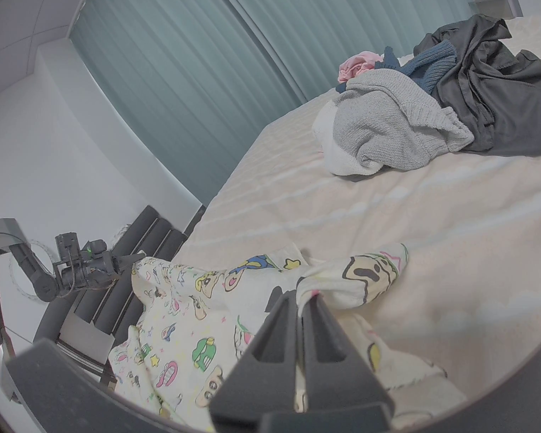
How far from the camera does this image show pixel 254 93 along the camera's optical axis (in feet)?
4.042

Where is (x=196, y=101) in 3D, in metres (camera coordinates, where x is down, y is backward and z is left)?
(-0.960, -1.353, 0.659)

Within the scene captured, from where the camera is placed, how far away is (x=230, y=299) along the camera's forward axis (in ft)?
0.457

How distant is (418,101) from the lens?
0.526ft

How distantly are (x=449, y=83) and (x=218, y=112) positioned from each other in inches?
63.20

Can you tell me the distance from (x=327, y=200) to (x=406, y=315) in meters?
0.187

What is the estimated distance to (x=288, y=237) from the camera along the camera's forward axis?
26.7 centimetres

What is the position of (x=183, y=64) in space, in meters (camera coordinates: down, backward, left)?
(-1.184, -1.126, 0.752)

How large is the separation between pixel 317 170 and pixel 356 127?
0.429ft

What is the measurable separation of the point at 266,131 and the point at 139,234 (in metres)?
1.503

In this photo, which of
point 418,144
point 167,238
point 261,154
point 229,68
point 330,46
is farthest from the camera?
point 167,238

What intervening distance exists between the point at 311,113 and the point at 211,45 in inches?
42.07

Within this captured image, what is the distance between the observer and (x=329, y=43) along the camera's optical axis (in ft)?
2.742

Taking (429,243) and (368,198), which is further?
(368,198)

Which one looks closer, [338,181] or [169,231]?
[338,181]

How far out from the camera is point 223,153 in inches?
67.63

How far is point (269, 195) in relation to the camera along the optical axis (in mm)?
400

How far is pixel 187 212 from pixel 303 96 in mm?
1712

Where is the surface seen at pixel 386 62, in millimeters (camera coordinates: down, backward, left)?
(-277, -222, -205)

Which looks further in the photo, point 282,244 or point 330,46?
point 330,46

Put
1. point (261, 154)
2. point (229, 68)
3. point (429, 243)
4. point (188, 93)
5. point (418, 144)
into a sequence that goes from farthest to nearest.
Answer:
1. point (188, 93)
2. point (229, 68)
3. point (261, 154)
4. point (418, 144)
5. point (429, 243)

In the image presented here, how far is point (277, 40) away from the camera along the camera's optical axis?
35.05 inches

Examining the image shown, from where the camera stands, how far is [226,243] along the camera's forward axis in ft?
1.247
